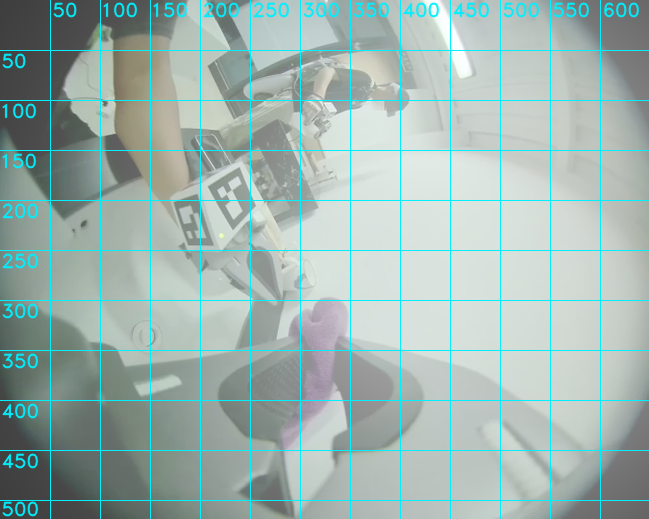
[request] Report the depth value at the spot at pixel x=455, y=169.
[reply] 72.2 cm
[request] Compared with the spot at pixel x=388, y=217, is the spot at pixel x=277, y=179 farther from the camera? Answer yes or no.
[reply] yes
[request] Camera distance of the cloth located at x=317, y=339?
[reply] 9.1 cm
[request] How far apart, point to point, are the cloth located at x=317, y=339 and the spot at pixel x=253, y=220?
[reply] 16.0 cm
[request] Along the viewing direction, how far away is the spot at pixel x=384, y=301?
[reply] 31.1 cm
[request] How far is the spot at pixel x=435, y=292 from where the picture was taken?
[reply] 27.7 cm
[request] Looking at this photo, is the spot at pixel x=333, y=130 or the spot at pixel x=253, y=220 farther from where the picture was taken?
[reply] the spot at pixel x=333, y=130
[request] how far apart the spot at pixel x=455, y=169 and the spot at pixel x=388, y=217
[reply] 74.9 cm
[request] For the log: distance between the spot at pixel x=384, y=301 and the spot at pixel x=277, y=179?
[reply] 74.1 cm
